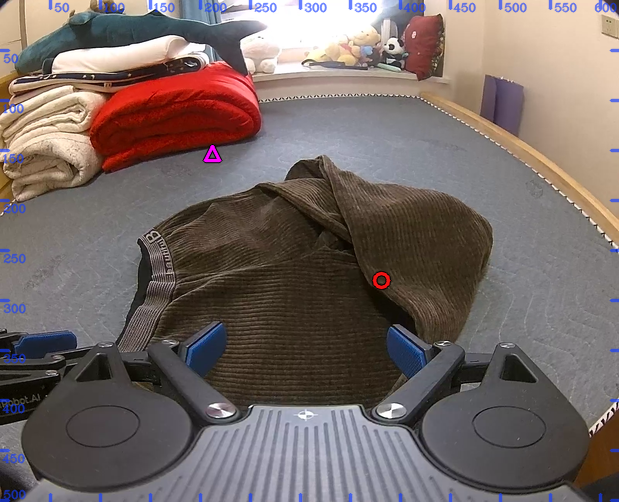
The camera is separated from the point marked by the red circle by thirteen inches.
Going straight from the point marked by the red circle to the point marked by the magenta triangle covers twenty-seven inches.
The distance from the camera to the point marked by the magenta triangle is thirty-one inches.
